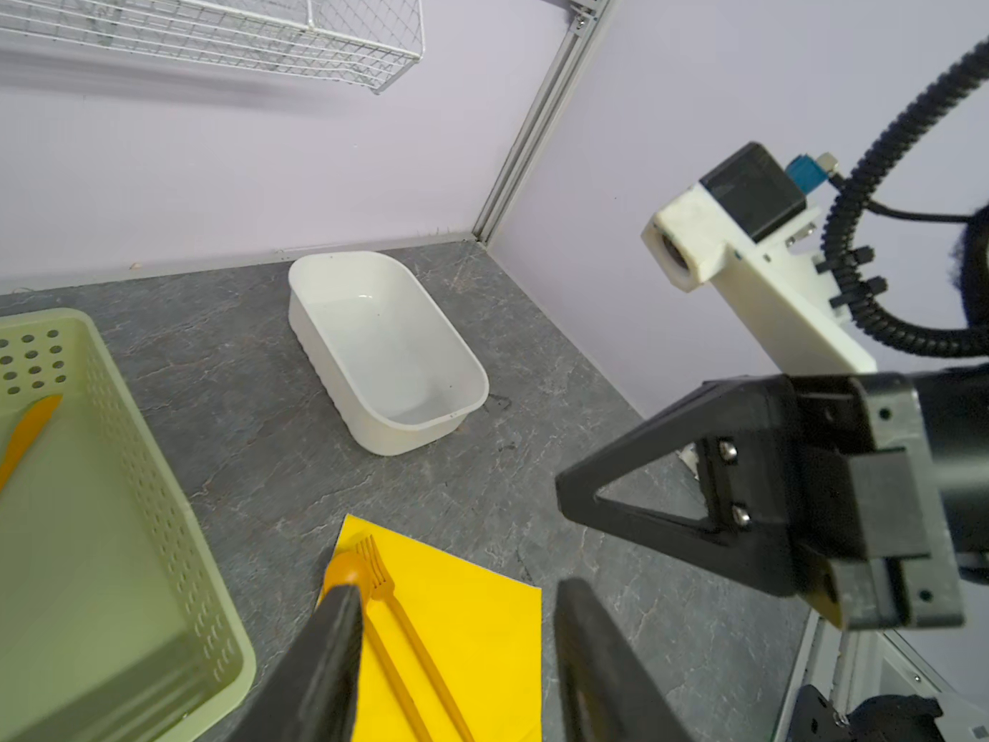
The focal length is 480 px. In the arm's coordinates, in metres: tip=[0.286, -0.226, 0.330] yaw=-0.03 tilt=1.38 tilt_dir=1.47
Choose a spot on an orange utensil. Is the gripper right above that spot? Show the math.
Orange utensil: pixel (37, 417)
Going straight down, the gripper lands: below the picture
Error right in the picture ≈ -0.228 m
Error up in the picture ≈ 0.224 m
Picture right, in the arm's axes = (cos(yaw), sin(yaw)) = (cos(-0.03), sin(-0.03)) = (1.000, -0.030)
Picture up, in the arm's axes = (-sin(yaw), cos(yaw)) = (0.030, 1.000)
Move = error right * picture right + error up * picture up = -0.228 * (1.000, -0.030) + 0.224 * (0.030, 1.000) = (-0.221, 0.231) m
Target = tip + move = (0.286, -0.226) + (-0.221, 0.231) = (0.065, 0.005) m
Length of the move = sqrt((-0.221)^2 + 0.231^2) = 0.320 m
Lined up (within 0.02 m)? 0.320 >= 0.02, so no
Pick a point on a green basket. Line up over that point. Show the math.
Green basket: pixel (76, 658)
Going straight down, the gripper lands: below the picture
Error right in the picture ≈ -0.123 m
Error up in the picture ≈ 0.080 m
Picture right, in the arm's axes = (cos(yaw), sin(yaw)) = (cos(-0.03), sin(-0.03)) = (1.000, -0.030)
Picture up, in the arm's axes = (-sin(yaw), cos(yaw)) = (0.030, 1.000)
Move = error right * picture right + error up * picture up = -0.123 * (1.000, -0.030) + 0.080 * (0.030, 1.000) = (-0.121, 0.084) m
Target = tip + move = (0.286, -0.226) + (-0.121, 0.084) = (0.165, -0.142) m
Length of the move = sqrt((-0.121)^2 + 0.084^2) = 0.147 m
Lined up to begin with (within 0.02 m)? 0.147 >= 0.02, so no
